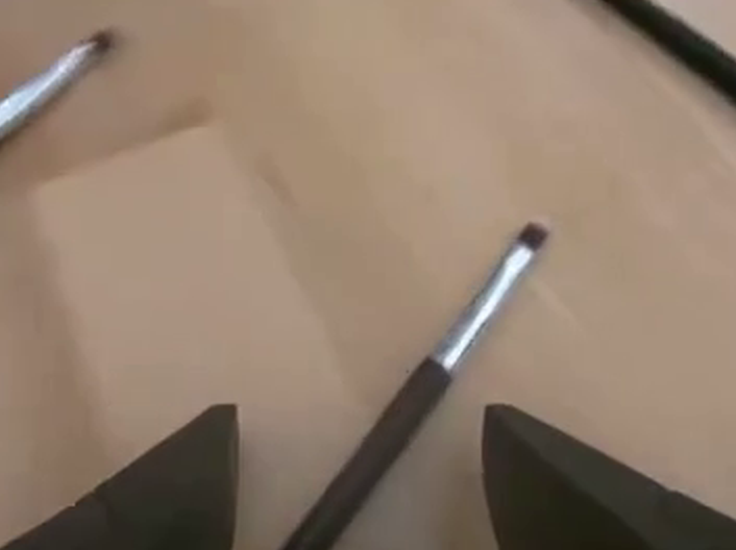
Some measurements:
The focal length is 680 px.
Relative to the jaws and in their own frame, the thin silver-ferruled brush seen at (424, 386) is 1.1 cm to the right, 0.2 cm up and 1.2 cm forward.
